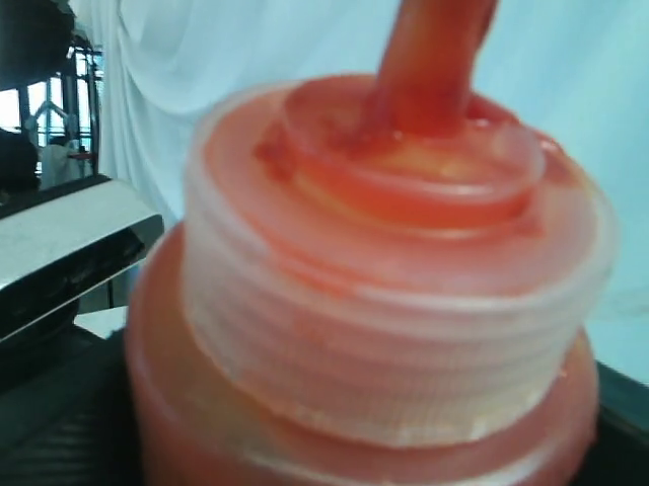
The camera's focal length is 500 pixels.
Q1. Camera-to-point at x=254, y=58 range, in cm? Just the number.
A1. 60.2

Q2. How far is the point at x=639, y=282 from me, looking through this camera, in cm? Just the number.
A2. 48.6

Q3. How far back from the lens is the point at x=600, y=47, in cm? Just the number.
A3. 42.2

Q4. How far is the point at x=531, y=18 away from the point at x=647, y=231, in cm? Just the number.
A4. 22.1

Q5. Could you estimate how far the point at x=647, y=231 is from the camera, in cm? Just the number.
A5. 46.4

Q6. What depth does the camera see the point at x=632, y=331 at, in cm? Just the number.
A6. 49.3

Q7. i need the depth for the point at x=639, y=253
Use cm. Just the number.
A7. 47.8

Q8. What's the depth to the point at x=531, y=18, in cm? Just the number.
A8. 44.5

